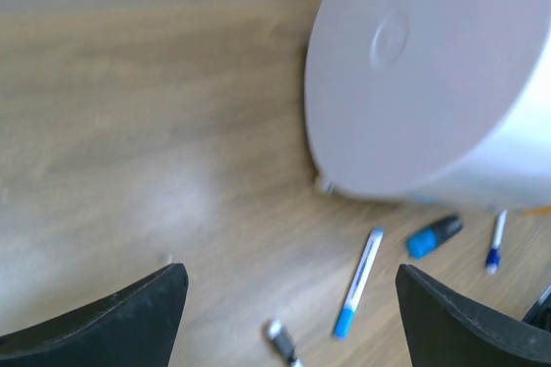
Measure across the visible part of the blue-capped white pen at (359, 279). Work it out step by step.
Actual span ~ 12.4 cm
Endpoints: (338, 338), (378, 228)
Span in the image = sqrt((378 - 338)**2 + (338 - 228)**2) = 117 px
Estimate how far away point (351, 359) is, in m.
0.384
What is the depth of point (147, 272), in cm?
28.9
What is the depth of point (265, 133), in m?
0.366
